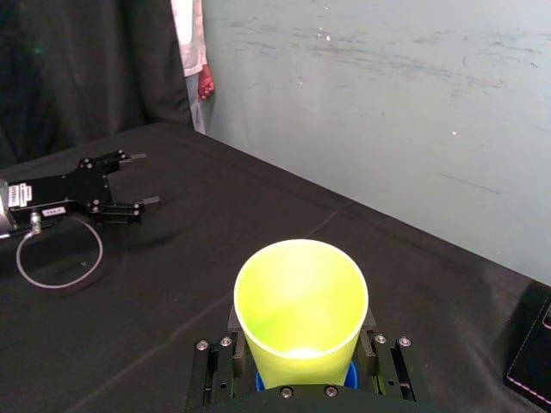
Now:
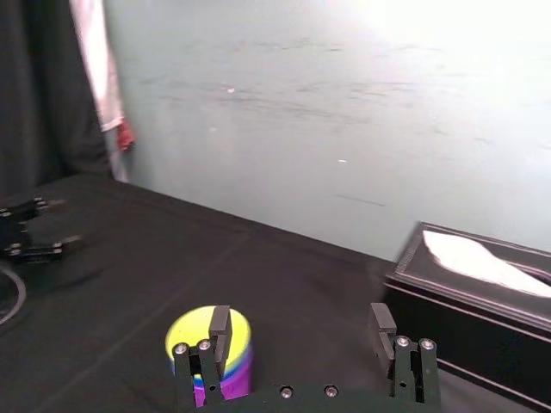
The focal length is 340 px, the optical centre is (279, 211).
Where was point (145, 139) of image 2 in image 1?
[226, 89]
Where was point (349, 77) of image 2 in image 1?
[489, 25]
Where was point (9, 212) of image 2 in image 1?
[92, 164]
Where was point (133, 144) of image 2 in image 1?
[213, 92]
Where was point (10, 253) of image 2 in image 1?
[92, 210]
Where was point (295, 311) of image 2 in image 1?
[393, 319]
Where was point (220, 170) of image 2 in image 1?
[304, 130]
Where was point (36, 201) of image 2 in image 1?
[118, 154]
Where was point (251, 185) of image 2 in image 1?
[337, 150]
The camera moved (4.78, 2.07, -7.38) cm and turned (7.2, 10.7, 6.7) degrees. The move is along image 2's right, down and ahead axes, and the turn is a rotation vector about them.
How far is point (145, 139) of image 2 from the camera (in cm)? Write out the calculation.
Match in image 1: (226, 89)
Lens distortion: small
With the camera's turn undone = (226, 89) rotated by (-7.2, -10.7, -6.7) degrees = (150, 141)
Parallax in x = 150 - 145 = 5 px, too small to triangulate
Depth ~ 116.8 cm
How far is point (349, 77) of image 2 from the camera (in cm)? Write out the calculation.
Match in image 1: (489, 25)
Lens distortion: small
With the camera's turn undone = (489, 25) rotated by (-7.2, -10.7, -6.7) degrees = (384, 73)
Parallax in x = 384 - 349 = 35 px
Pixels from centre = 384 - 279 = 105 px
Depth = (focal length * move right - pixels from centre * move ahead) / parallax = (340 * 4.78 - 105 * (-7.38)) / 35 = (1625.2 - (-774.9)) / 35 = 2400.1 / 35 = 68.6 cm
